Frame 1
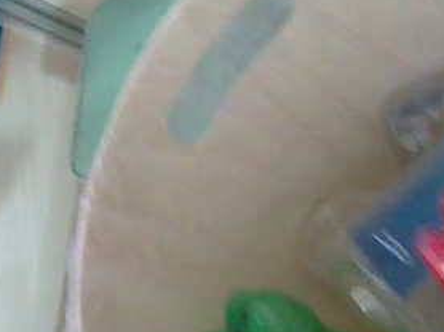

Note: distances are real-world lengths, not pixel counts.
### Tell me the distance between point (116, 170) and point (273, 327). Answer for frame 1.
Best guess: 4.0 in.

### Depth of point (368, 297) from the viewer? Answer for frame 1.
Point (368, 297) sits about 10.5 in away.

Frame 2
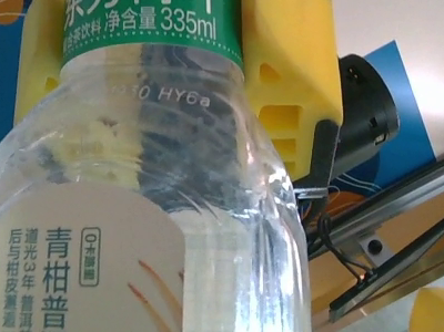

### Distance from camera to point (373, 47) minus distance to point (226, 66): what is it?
Point (373, 47) is 22.3 in farther back.

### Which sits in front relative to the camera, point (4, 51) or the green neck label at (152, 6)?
The green neck label at (152, 6), by the look of it.

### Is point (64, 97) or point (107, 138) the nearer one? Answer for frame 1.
Point (107, 138) is nearer the lens.

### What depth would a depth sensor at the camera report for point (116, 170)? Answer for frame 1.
Looks like 11.5 in.

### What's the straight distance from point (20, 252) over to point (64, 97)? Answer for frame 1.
I'd say 8.6 in.

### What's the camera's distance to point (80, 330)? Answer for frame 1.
10.5 in.

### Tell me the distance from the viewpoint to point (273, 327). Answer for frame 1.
About 10.6 in.

